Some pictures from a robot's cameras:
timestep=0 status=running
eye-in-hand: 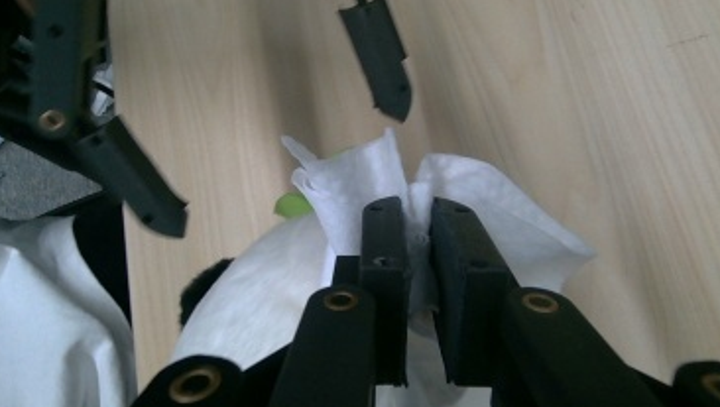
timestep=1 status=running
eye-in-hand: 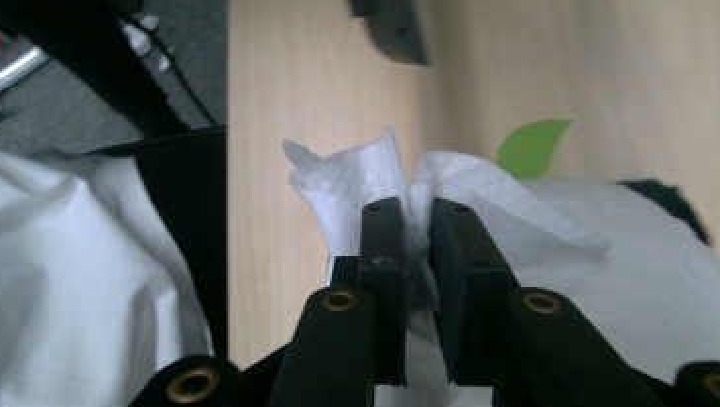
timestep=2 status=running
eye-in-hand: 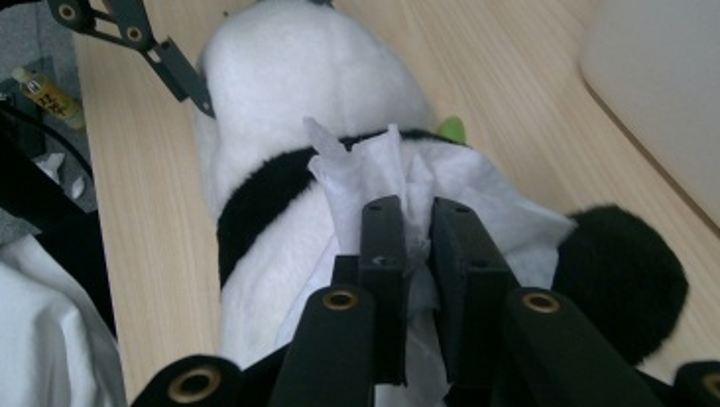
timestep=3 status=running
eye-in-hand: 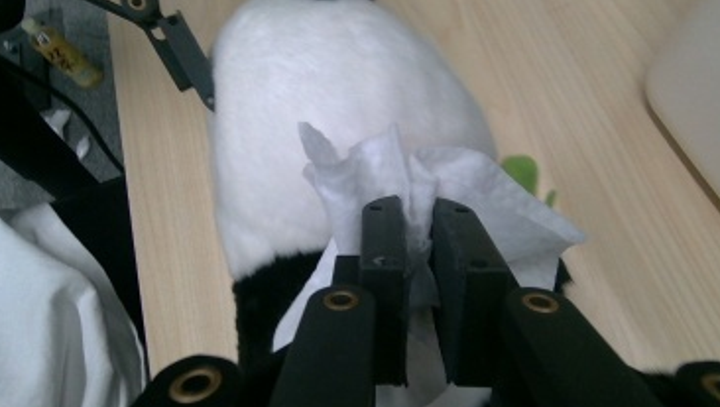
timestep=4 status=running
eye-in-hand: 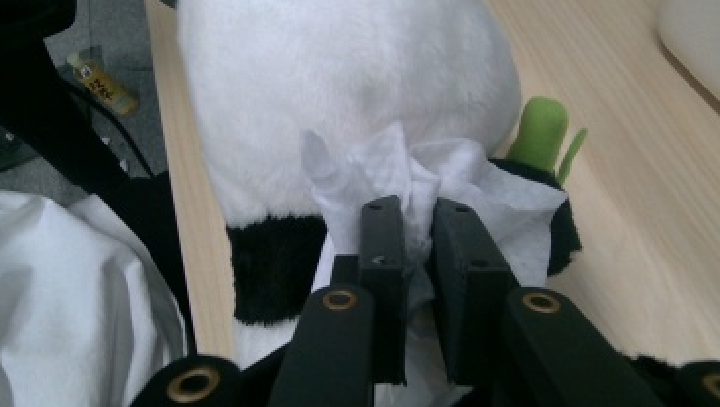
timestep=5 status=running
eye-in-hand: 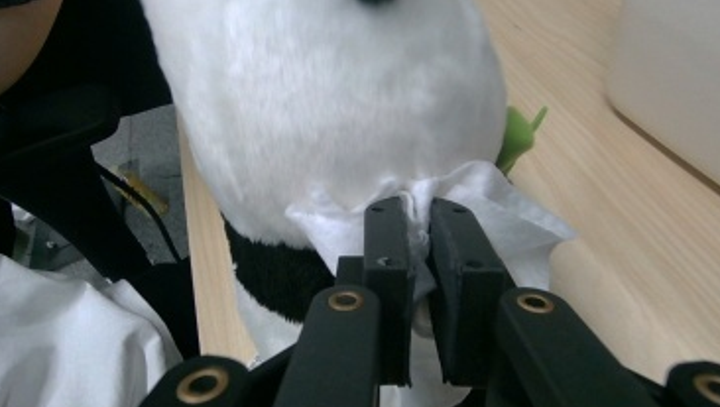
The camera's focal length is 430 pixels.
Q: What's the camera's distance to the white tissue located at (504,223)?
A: 121 mm
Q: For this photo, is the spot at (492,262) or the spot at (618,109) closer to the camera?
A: The spot at (492,262)
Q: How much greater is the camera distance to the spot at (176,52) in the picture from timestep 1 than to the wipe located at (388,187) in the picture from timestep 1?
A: 954 mm
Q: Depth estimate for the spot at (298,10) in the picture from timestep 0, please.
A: 265 mm
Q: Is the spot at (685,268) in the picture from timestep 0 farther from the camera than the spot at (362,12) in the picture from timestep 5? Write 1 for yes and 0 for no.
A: 1
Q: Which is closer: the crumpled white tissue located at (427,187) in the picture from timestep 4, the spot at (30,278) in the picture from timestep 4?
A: The crumpled white tissue located at (427,187) in the picture from timestep 4
